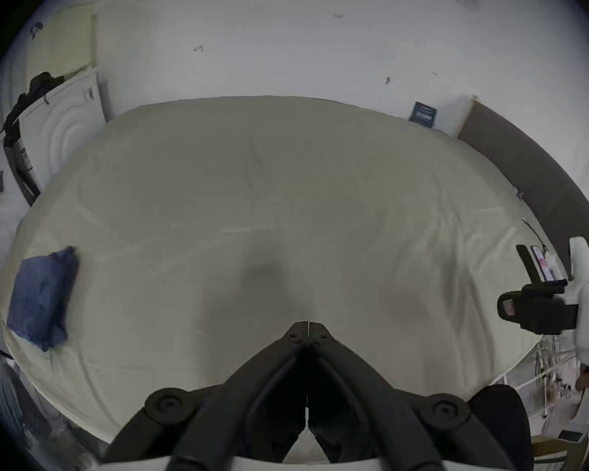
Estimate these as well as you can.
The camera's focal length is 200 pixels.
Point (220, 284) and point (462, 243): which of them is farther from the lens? Point (462, 243).
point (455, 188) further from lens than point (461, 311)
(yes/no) Yes.
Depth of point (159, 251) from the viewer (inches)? 9.3 inches.
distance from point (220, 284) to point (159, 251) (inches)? 4.2 inches.
